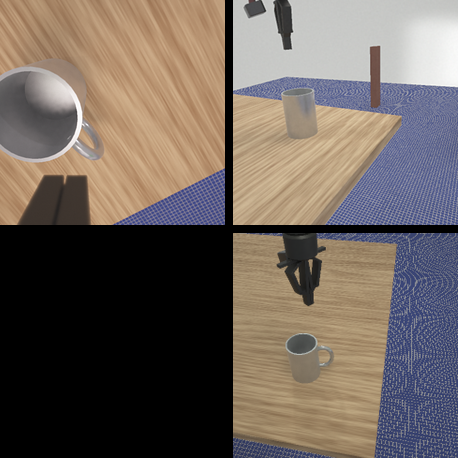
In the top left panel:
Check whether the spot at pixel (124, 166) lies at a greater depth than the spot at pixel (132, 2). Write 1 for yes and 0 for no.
1
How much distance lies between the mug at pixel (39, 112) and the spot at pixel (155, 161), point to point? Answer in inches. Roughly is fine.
6 in
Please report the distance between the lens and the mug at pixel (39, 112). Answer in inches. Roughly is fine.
10 in
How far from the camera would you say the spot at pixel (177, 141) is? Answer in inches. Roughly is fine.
11 in
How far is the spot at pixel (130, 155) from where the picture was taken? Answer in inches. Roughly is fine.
11 in
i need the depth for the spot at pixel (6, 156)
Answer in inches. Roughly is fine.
11 in
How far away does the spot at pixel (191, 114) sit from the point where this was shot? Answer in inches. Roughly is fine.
11 in
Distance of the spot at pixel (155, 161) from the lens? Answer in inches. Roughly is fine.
12 in
